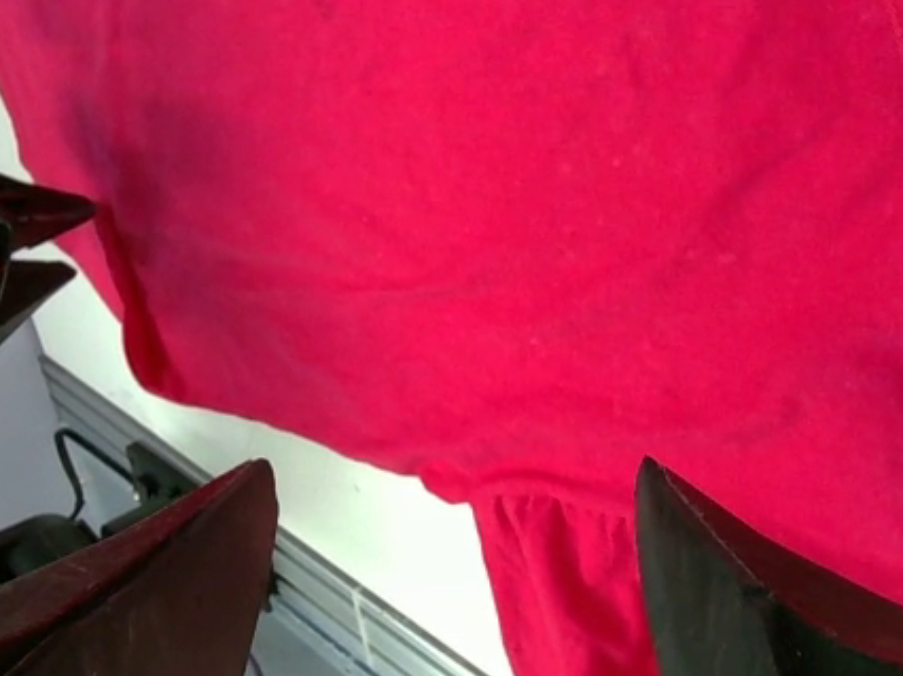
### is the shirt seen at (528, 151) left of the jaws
no

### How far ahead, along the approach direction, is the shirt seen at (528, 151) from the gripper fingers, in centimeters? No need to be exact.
15cm

